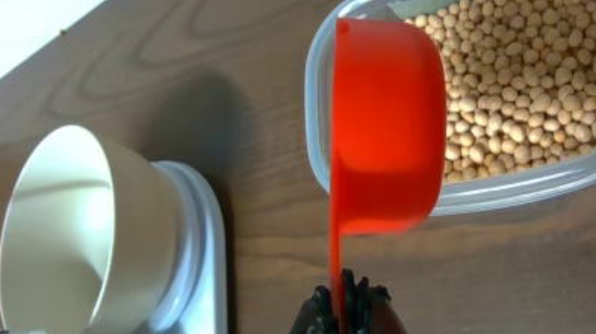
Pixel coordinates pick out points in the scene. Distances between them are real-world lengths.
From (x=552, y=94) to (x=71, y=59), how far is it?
0.586 m

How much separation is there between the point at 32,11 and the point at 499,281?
0.608 m

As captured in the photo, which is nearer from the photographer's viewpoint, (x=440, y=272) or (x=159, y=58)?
(x=440, y=272)

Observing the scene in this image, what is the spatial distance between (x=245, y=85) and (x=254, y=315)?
18.2cm

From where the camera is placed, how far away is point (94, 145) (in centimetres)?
33.6

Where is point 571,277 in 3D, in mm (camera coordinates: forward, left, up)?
(230, -133, -54)

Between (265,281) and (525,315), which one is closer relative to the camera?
(525,315)

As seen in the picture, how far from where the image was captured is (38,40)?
26.50 inches

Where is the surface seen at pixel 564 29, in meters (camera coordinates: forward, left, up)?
(0.205, -0.117, 0.060)

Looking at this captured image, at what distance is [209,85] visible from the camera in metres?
0.440

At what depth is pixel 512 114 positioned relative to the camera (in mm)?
212

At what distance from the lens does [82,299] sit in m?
0.412

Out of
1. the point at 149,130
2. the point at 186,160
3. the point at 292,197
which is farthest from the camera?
the point at 149,130

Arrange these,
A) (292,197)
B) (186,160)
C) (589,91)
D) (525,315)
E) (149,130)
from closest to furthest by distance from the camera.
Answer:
(589,91) → (525,315) → (292,197) → (186,160) → (149,130)

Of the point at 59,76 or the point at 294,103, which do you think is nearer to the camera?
the point at 294,103

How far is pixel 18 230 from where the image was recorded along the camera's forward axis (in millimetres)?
411

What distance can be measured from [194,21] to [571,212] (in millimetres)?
370

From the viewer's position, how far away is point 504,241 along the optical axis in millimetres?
254

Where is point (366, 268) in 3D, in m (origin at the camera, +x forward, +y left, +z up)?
(0.305, -0.044, -0.063)

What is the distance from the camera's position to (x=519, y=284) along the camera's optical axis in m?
0.246

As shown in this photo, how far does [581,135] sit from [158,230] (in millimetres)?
263

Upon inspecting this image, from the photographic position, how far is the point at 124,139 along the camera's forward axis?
51.5 centimetres

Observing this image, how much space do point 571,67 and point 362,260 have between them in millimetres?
167
